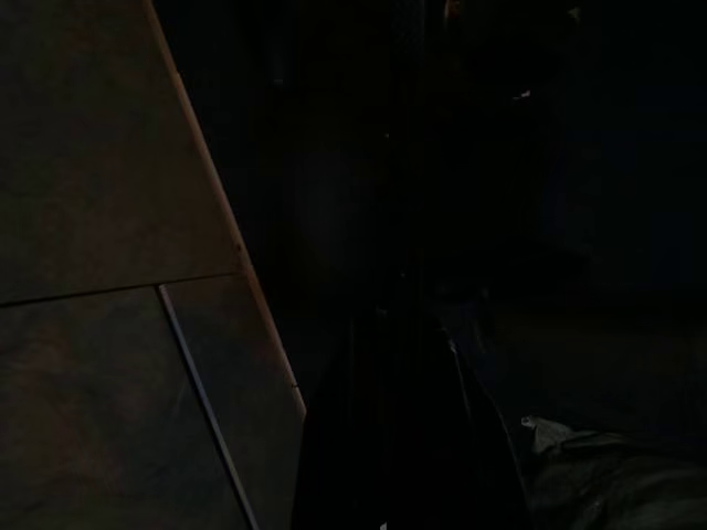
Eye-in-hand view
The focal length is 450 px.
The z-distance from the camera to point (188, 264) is 50 centimeters.
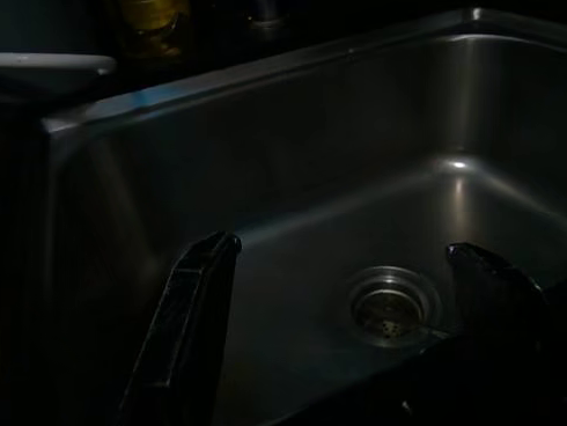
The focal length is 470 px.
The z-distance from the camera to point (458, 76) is 55 centimeters.
